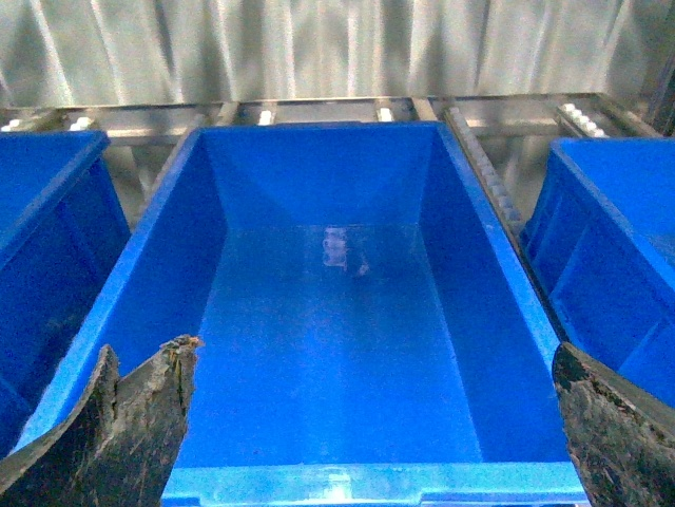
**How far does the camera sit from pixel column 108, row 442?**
about 70 millimetres

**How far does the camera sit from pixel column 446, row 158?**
about 564 millimetres

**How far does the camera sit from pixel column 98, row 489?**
about 68 millimetres

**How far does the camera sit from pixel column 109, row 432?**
about 70 millimetres

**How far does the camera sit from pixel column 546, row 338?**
about 306 millimetres

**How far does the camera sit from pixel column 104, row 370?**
about 77 millimetres

